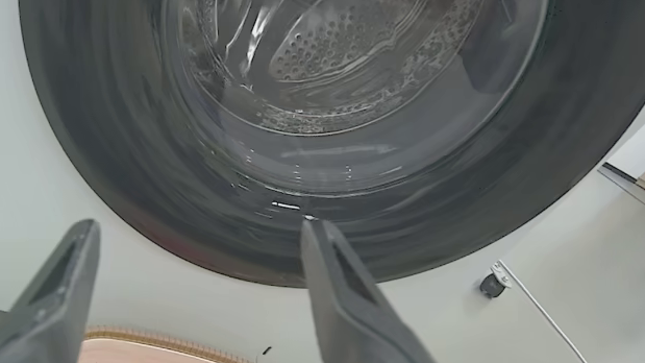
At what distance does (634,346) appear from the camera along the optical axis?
1.767 meters

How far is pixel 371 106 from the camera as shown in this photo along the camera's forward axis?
0.508 meters

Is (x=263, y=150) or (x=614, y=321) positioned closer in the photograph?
(x=263, y=150)

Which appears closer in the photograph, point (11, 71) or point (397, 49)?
point (11, 71)

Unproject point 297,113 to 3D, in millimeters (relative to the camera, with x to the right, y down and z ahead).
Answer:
(-24, -63, 486)

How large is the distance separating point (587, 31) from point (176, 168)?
34.0cm

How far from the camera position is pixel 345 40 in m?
0.466

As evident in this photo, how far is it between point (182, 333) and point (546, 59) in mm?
454

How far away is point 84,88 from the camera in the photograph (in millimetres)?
373

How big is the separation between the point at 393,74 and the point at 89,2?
0.891 feet

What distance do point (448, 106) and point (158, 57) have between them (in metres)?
0.267

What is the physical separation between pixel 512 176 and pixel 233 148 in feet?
0.828

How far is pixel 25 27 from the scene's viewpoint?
0.344m

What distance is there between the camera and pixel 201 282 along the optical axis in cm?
53.7

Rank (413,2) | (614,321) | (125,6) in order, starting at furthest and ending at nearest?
(614,321), (413,2), (125,6)

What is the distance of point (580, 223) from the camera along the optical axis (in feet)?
8.266

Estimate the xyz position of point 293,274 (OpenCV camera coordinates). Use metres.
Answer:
(-0.029, 0.093, 0.508)

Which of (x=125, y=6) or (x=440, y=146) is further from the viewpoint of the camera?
(x=440, y=146)

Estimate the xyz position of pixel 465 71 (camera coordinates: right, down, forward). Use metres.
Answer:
(0.121, -0.095, 0.494)

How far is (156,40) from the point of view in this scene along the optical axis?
387mm

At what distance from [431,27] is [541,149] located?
0.471 feet

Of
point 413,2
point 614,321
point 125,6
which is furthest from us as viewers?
point 614,321

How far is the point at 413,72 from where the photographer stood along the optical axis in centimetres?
49.5
